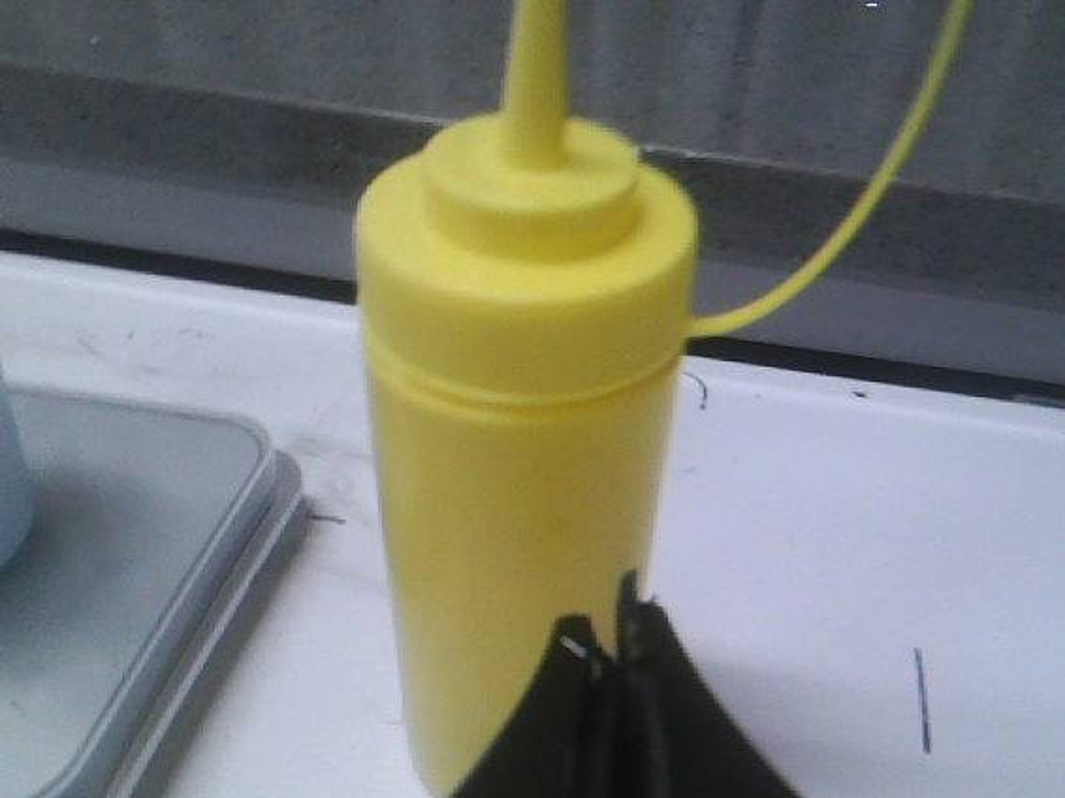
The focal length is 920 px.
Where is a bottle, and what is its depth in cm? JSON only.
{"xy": [529, 255], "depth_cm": 14.8}
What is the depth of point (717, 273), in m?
0.39
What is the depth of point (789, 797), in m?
0.07
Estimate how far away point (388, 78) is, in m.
0.40
